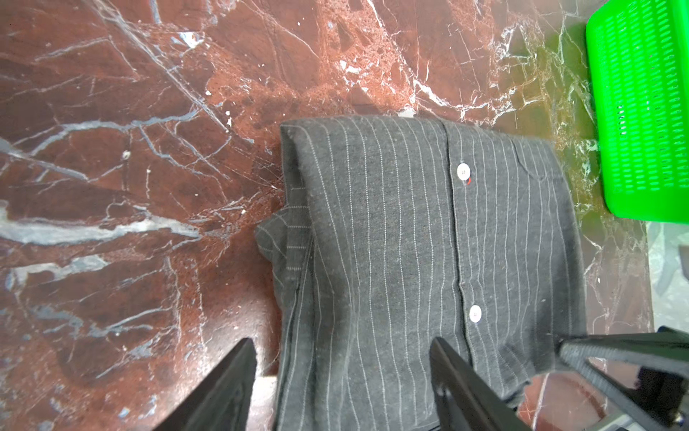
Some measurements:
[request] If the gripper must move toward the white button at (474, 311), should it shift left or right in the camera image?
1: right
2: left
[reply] 1
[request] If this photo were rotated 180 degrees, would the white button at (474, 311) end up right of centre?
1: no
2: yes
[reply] 1
